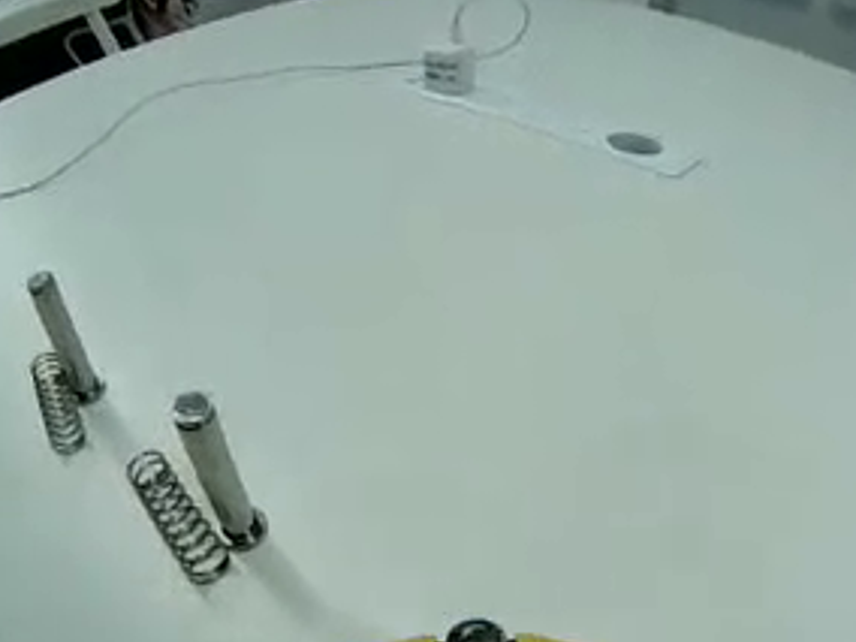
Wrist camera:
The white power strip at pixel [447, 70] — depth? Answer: 48.2cm
